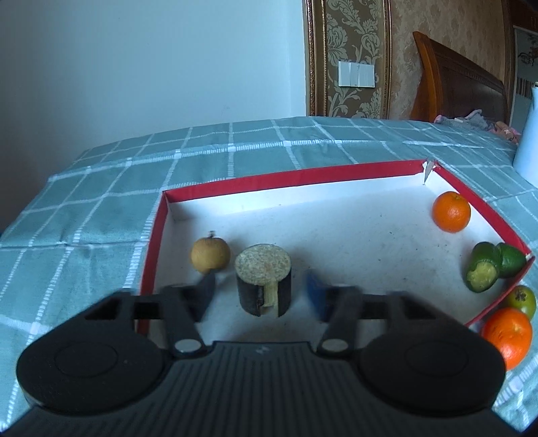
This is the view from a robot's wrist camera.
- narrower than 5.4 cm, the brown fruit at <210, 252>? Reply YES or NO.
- YES
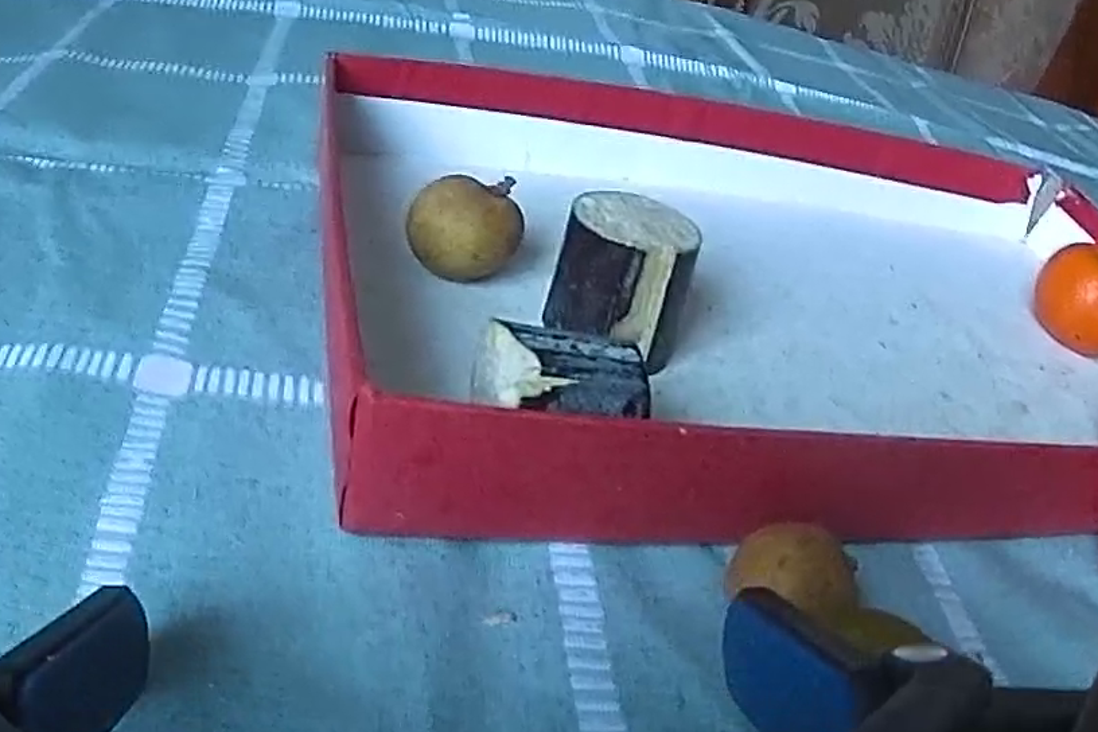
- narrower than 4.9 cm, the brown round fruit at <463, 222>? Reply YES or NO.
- YES
